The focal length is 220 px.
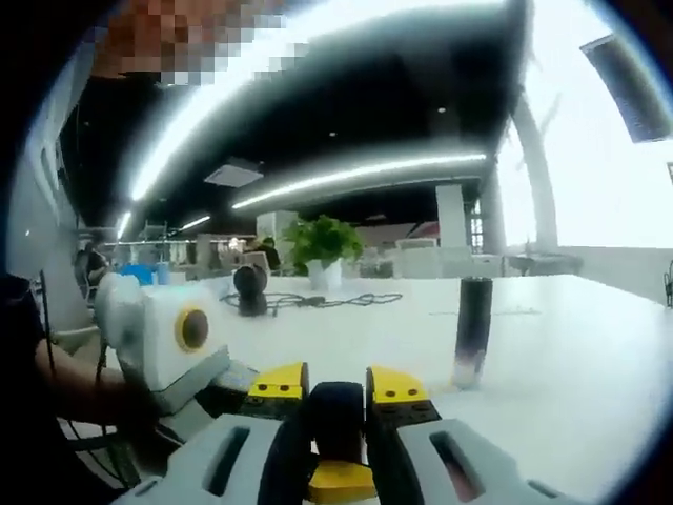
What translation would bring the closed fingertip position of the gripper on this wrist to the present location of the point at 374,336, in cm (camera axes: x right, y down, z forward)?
(4.3, 8.9, 27.1)

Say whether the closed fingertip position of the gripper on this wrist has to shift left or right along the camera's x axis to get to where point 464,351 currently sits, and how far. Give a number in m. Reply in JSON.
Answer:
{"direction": "right", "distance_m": 0.118}

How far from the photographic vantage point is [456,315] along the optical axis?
47.5cm

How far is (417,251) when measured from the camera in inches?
54.99

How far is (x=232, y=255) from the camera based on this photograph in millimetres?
4541

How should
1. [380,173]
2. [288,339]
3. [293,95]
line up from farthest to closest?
[380,173] → [293,95] → [288,339]

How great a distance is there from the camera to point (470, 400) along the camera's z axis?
0.170 m

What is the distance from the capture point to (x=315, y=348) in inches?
13.88

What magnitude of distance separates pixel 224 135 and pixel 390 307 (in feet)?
10.239

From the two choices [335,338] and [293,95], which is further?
[293,95]

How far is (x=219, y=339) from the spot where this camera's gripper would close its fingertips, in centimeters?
10.5

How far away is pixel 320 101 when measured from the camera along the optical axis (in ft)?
6.902

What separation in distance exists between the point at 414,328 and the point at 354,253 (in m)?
0.528

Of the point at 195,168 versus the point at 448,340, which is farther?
the point at 195,168

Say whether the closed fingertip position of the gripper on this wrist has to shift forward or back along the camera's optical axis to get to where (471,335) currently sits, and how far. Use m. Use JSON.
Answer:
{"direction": "forward", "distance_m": 0.074}

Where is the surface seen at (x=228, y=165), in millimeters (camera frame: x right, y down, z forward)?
(-1886, -1503, 3022)

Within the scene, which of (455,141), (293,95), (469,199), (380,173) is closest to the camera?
(293,95)

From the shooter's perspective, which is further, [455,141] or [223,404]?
[455,141]

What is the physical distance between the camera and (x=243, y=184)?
380.1 centimetres

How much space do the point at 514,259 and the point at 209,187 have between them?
16.759 ft

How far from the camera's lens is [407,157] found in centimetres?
348.1

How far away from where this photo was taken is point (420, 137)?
289.4 cm

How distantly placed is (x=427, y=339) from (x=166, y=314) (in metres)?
0.377

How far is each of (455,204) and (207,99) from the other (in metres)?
5.140

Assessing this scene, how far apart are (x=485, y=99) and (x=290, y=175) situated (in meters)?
3.511

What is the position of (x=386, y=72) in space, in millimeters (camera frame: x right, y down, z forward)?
(409, -1879, 1633)

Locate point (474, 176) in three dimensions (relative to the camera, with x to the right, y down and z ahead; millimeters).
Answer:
(2908, -1864, 4186)
